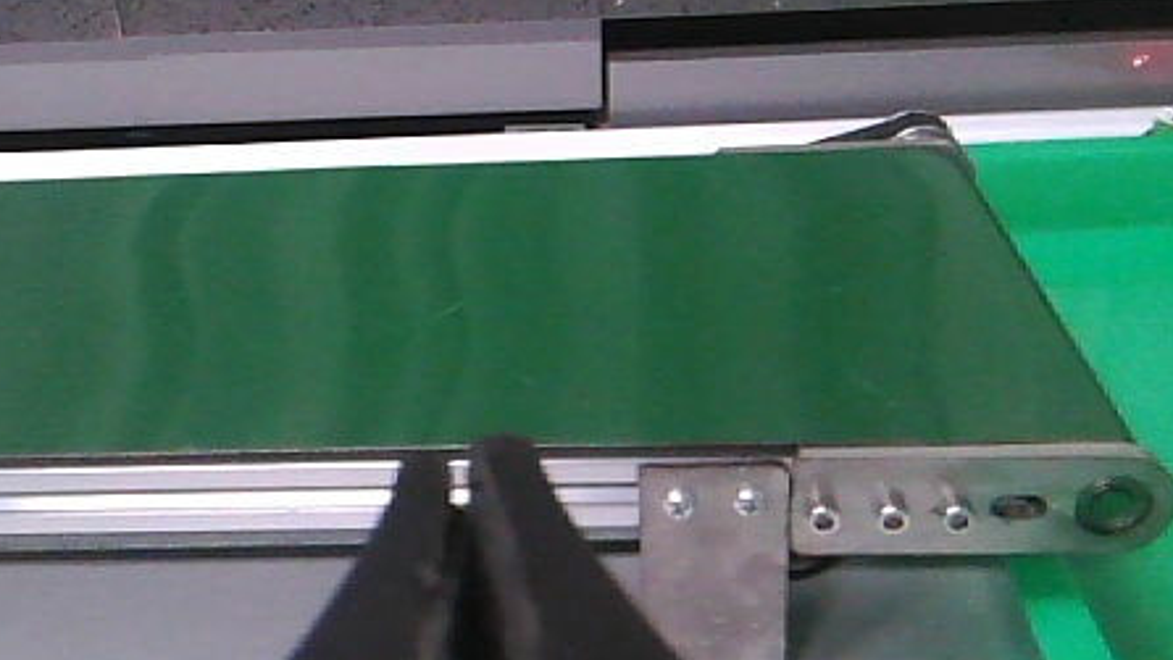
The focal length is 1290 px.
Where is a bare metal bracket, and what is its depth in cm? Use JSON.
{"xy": [711, 516], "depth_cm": 29.7}
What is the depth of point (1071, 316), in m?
0.447
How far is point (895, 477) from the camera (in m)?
0.287
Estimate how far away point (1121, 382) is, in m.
0.414
